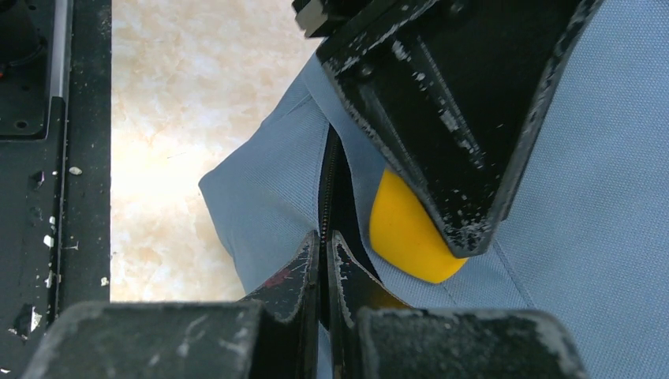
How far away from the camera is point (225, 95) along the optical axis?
404 millimetres

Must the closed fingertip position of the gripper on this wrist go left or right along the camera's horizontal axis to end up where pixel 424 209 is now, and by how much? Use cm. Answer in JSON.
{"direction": "right", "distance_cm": 3.5}

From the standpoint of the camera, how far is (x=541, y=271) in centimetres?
16.4

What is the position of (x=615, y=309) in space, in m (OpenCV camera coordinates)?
(0.121, 0.051, 0.145)

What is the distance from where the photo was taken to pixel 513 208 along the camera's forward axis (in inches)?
6.93

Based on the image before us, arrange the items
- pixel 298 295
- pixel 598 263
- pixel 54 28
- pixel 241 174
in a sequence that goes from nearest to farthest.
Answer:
pixel 298 295 < pixel 598 263 < pixel 241 174 < pixel 54 28

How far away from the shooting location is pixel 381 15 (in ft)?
0.283

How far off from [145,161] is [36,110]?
0.335 ft

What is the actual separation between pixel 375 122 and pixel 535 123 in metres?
0.044

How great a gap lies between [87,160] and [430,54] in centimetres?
35.5

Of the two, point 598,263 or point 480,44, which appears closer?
point 480,44

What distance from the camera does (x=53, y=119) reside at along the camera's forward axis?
32.3 centimetres

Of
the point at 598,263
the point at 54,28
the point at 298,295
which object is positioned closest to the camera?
the point at 298,295

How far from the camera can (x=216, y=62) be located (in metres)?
0.418

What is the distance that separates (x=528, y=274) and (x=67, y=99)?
43.0cm

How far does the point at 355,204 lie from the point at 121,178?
269 mm

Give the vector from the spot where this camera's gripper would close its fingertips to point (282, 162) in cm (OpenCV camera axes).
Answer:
(-2.6, -3.8, 4.9)

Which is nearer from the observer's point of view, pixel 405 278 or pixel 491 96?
pixel 491 96

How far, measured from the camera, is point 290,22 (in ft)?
1.614

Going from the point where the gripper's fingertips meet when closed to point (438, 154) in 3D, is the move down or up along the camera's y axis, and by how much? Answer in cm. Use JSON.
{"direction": "up", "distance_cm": 3.2}

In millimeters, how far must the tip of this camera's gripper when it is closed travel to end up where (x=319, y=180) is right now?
33

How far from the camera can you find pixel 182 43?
41.1 centimetres

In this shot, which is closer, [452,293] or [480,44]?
[480,44]

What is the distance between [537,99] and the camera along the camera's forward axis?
0.087m

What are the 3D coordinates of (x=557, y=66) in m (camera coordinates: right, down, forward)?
(0.053, -0.030, 0.080)

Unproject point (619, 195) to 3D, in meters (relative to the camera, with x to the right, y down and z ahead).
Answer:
(0.130, 0.002, 0.153)

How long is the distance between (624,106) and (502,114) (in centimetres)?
10.8
